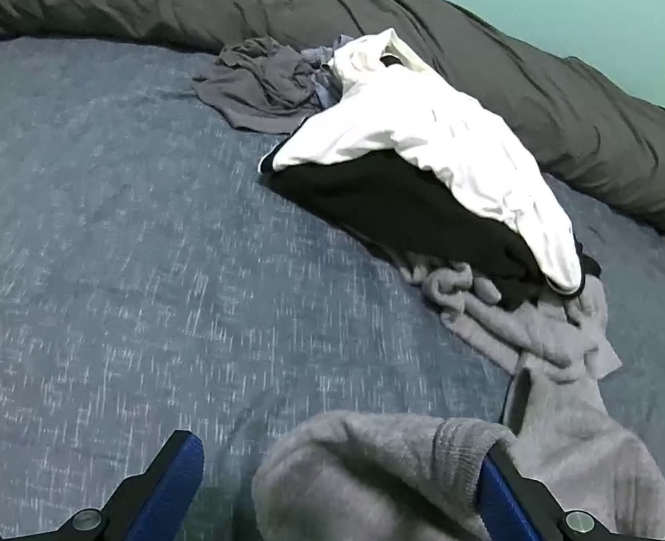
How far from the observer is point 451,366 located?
315mm

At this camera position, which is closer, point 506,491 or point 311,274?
point 506,491

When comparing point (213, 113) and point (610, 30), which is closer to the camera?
point (213, 113)

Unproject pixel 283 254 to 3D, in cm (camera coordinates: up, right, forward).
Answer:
(1.3, -3.8, 32.2)

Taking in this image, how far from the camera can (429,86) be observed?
1.317 feet

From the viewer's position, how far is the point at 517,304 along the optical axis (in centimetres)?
35.3

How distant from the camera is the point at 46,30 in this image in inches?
16.78

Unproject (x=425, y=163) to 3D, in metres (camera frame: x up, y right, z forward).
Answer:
(0.088, 0.075, 0.323)

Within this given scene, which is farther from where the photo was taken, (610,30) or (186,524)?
(610,30)

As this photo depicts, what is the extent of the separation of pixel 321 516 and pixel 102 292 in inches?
7.66

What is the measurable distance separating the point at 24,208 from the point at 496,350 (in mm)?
416

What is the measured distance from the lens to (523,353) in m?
0.34

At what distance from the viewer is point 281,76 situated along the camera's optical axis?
469mm

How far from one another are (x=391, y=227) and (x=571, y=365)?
0.706 feet

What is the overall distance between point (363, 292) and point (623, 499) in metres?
0.28

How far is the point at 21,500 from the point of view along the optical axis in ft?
0.47

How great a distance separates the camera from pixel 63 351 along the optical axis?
0.677 feet
